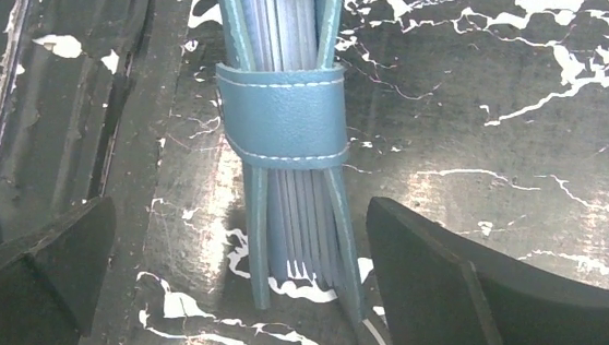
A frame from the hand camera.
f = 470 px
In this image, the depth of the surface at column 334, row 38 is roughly 10 cm.
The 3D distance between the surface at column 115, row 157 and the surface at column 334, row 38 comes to 18 cm.
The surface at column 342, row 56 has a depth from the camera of 24 cm.
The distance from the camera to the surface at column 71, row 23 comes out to 25 cm.
